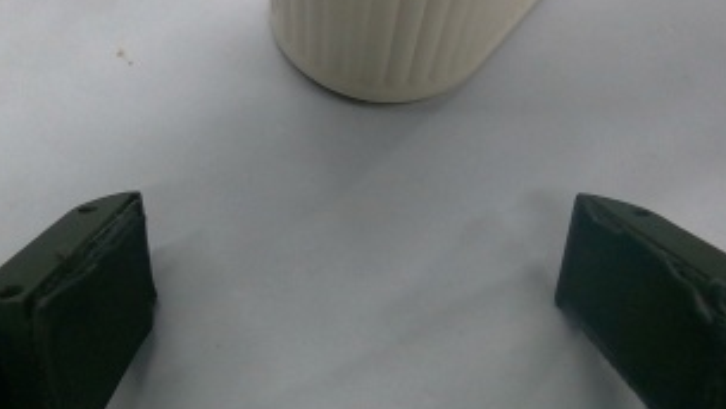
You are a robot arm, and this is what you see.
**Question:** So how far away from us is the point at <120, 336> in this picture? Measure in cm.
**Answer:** Looking through the camera, the point at <120, 336> is about 7.6 cm away.

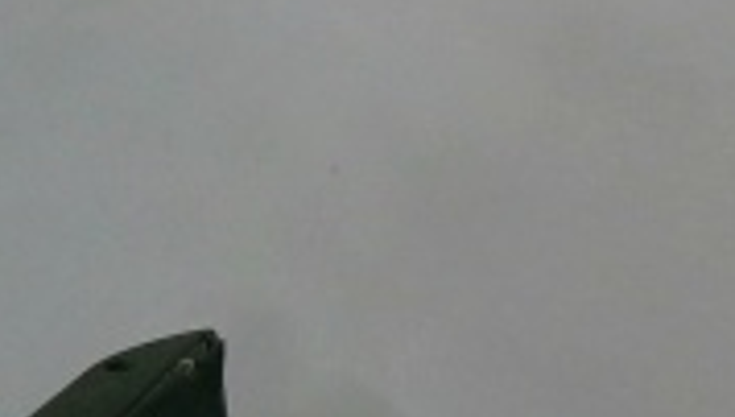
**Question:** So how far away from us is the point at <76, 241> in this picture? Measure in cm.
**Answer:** Looking through the camera, the point at <76, 241> is about 12.7 cm away.

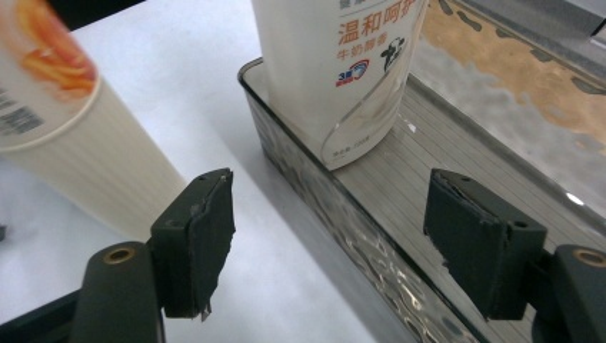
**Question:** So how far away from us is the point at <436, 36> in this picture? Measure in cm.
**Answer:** Looking through the camera, the point at <436, 36> is about 23.4 cm away.

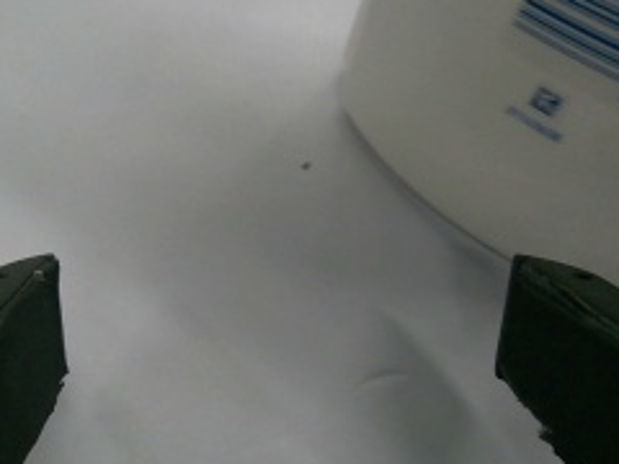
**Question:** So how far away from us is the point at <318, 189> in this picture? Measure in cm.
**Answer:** Looking through the camera, the point at <318, 189> is about 13.8 cm away.

